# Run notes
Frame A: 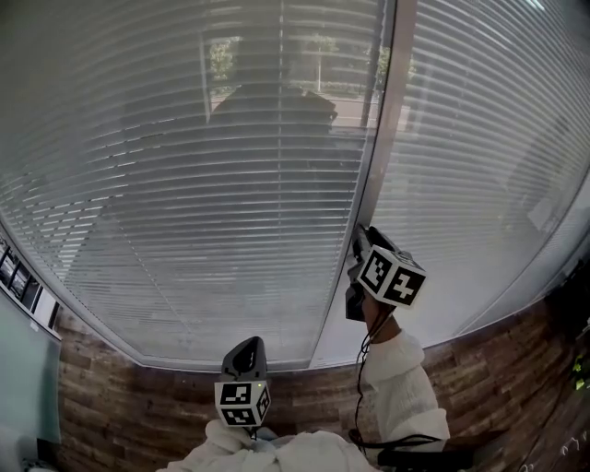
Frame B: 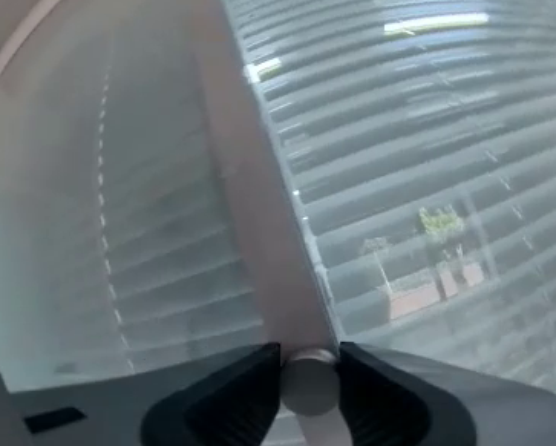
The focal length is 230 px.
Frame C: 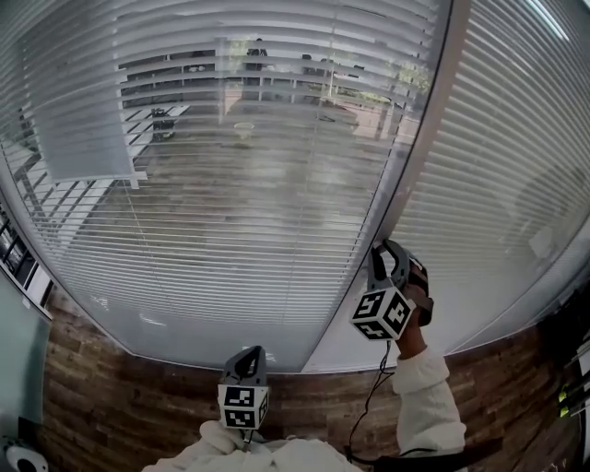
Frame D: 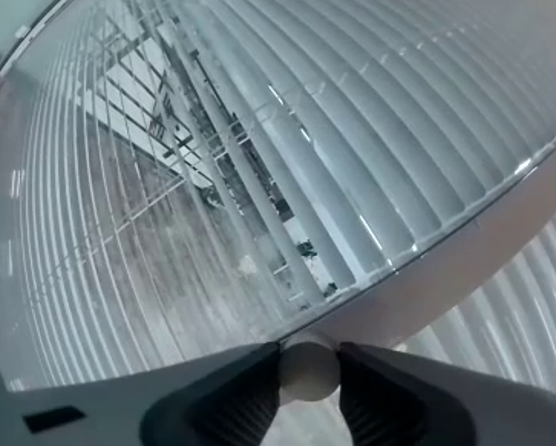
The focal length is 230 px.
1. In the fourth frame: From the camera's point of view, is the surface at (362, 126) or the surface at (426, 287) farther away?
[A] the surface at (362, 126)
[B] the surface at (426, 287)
[A] the surface at (362, 126)
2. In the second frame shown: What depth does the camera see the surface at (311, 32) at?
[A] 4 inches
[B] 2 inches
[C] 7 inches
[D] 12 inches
[C] 7 inches
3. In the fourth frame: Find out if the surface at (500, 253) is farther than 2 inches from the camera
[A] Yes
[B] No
[A] Yes
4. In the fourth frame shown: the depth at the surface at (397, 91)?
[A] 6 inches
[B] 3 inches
[A] 6 inches
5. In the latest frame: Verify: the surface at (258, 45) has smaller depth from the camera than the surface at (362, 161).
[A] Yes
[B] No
[B] No
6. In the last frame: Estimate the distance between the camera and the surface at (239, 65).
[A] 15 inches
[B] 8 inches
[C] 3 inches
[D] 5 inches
[B] 8 inches
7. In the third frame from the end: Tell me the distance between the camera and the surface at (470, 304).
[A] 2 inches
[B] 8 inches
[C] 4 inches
[C] 4 inches
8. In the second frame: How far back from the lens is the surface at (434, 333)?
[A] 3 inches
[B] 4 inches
[B] 4 inches
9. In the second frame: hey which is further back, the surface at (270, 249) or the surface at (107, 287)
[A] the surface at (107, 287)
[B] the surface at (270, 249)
[A] the surface at (107, 287)
